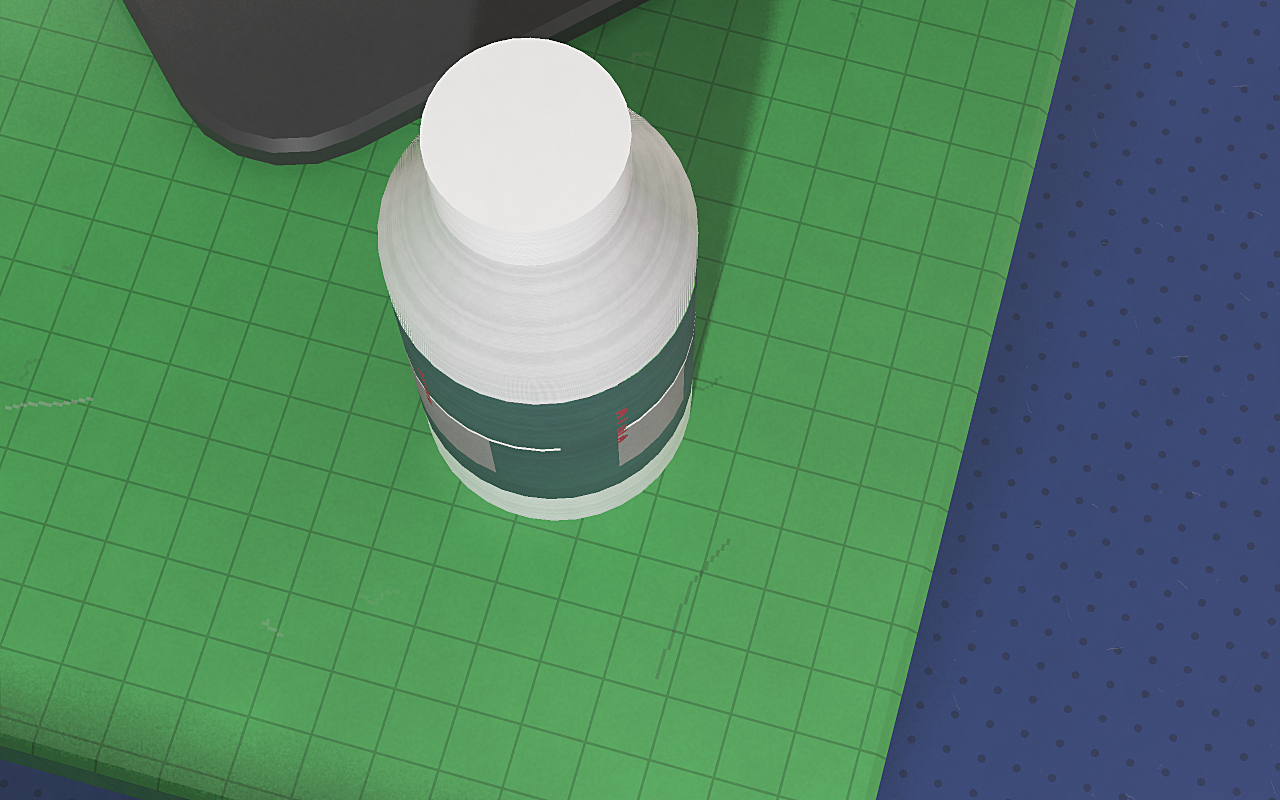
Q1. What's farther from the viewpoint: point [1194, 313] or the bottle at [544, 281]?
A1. Point [1194, 313]

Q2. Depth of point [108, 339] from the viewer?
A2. Approximately 45.9 centimetres

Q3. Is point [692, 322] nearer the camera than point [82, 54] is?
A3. Yes

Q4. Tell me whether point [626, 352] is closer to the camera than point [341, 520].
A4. Yes

